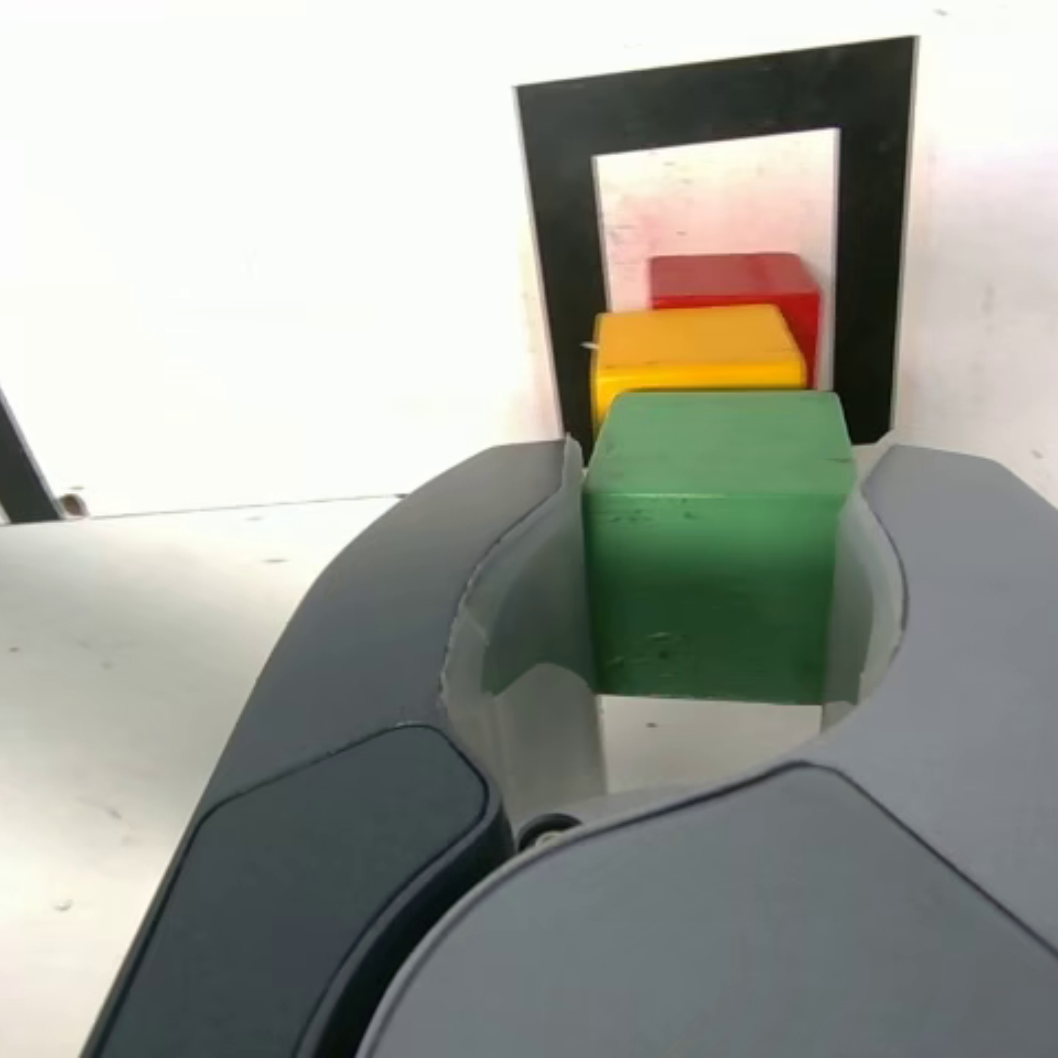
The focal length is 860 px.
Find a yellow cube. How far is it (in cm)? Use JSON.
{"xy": [732, 347], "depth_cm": 17.5}
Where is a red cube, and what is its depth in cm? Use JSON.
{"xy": [704, 281], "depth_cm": 21.0}
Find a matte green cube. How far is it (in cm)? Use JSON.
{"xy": [717, 508], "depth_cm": 11.7}
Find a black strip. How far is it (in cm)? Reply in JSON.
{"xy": [12, 461], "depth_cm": 27.3}
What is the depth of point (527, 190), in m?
0.225
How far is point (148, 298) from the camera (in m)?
0.244
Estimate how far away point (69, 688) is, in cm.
32.2
